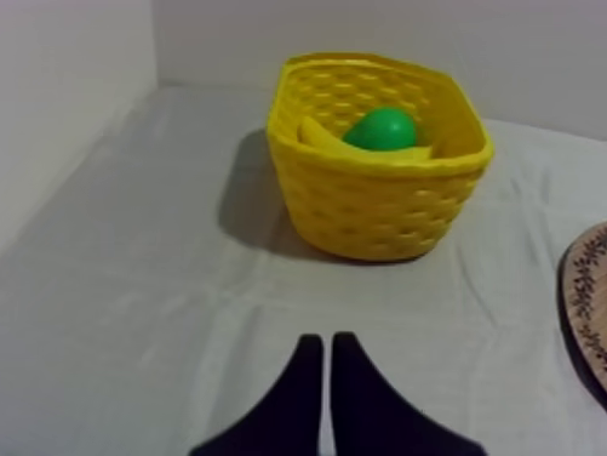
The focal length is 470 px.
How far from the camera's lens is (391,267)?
1.377 feet

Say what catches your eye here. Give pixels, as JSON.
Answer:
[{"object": "basket", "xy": [376, 158]}, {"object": "banana", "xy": [316, 136]}]

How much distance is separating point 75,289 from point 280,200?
0.737 feet

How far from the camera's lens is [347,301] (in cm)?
38.7

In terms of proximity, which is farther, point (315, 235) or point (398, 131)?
point (398, 131)

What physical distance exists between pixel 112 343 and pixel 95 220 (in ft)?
0.574

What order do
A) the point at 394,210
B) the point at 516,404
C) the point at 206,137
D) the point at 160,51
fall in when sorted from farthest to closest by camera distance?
1. the point at 160,51
2. the point at 206,137
3. the point at 394,210
4. the point at 516,404

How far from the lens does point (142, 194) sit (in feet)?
1.650

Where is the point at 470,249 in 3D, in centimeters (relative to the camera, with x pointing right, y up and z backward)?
(16.3, -2.1, -43.8)

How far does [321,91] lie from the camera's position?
535 mm

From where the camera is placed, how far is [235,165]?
21.28 inches

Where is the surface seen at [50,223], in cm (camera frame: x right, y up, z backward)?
(-28.2, 0.5, -46.7)

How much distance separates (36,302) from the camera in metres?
0.382

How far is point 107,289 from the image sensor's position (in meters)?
0.395

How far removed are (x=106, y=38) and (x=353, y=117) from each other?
0.351 m

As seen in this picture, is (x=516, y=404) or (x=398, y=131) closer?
(x=516, y=404)

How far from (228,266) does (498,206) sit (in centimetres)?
30.0

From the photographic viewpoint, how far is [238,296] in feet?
1.270
